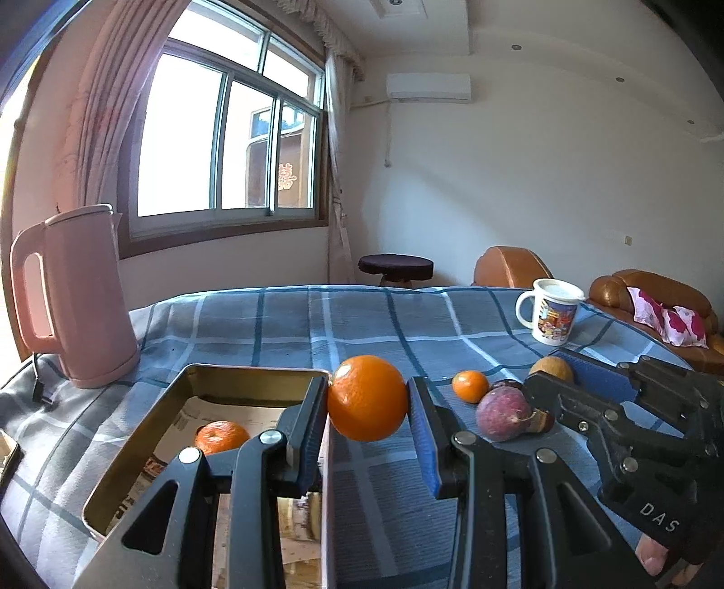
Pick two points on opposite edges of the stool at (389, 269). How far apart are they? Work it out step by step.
Physical size ≈ 59.0 cm
Opposite edges: (358, 267), (432, 273)
Size in the image = √((432 − 358)² + (273 − 267)²) = 74 px
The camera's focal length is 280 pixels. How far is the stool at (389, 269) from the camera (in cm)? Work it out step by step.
Depth = focal length × physical size / size in the image = 280 × 59.0 / 74 = 223.2 cm
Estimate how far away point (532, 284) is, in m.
1.189
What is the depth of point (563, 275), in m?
2.138
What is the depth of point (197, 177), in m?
1.141
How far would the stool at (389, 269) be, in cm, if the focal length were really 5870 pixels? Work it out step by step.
Depth = focal length × physical size / size in the image = 5870 × 59.0 / 74 = 4680.1 cm
